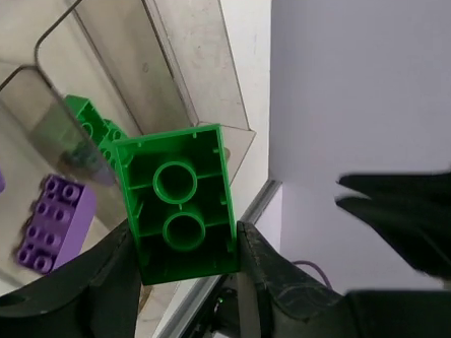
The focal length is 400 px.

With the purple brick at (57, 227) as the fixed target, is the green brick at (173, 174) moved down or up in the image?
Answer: Down.
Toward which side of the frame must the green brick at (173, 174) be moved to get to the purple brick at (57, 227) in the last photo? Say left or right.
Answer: Left.
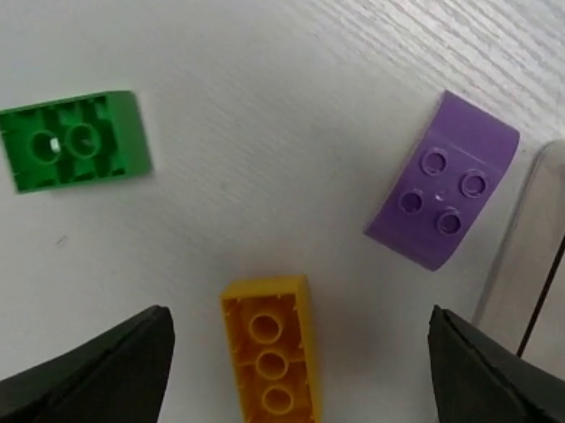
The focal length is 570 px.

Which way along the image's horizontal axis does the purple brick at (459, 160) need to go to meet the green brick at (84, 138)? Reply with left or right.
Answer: Left.
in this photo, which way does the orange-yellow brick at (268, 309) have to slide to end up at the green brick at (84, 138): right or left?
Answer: Left.
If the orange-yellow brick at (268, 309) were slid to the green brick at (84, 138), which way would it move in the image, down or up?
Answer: Up.
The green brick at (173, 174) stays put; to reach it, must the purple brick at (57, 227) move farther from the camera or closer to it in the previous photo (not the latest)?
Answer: Closer.
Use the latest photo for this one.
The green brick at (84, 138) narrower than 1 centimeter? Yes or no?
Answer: No.
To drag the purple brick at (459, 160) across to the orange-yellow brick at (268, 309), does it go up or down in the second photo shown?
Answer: Down.
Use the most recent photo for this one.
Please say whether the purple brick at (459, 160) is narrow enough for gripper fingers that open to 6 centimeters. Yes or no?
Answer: Yes.
